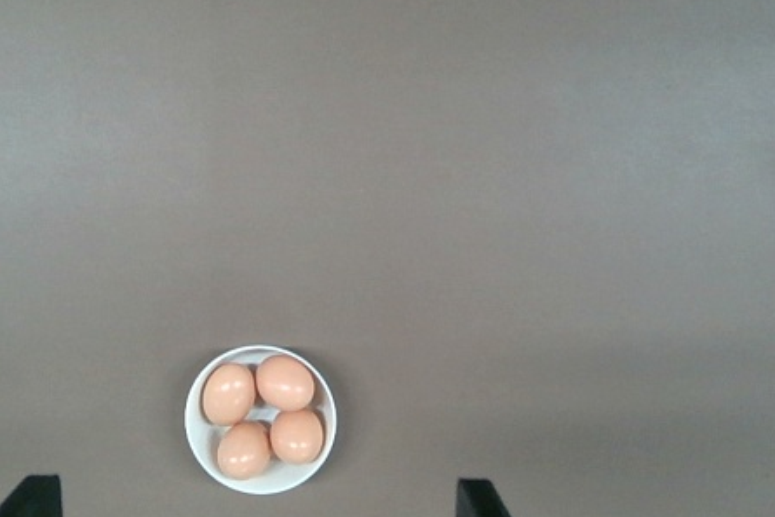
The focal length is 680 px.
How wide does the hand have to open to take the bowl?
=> 12.0 cm.
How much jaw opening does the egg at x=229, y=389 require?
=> 4.1 cm.
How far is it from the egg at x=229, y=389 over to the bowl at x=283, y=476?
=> 8.4 cm.
